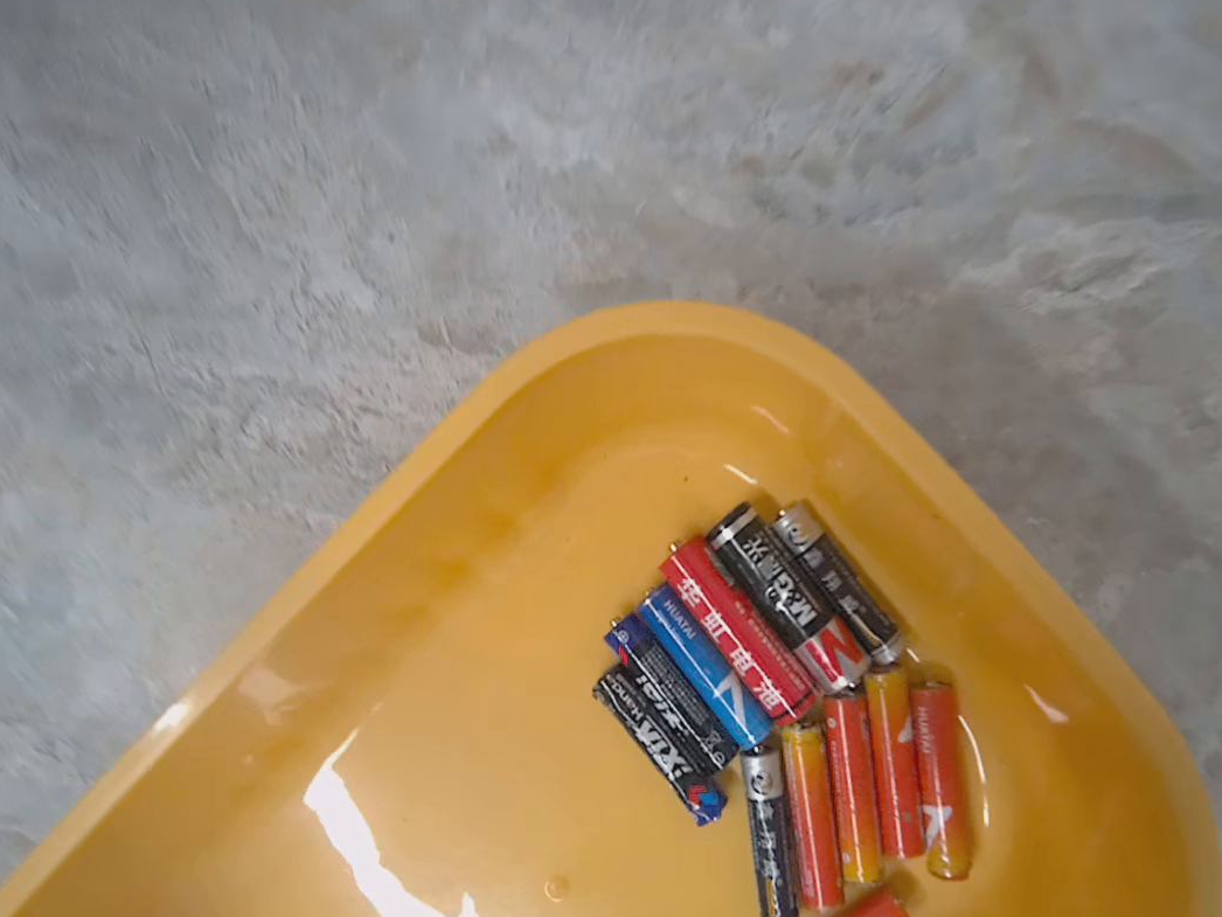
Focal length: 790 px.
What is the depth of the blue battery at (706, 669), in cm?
18.8
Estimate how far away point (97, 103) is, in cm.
23.0
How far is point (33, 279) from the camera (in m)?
0.231
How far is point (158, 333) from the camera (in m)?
0.227
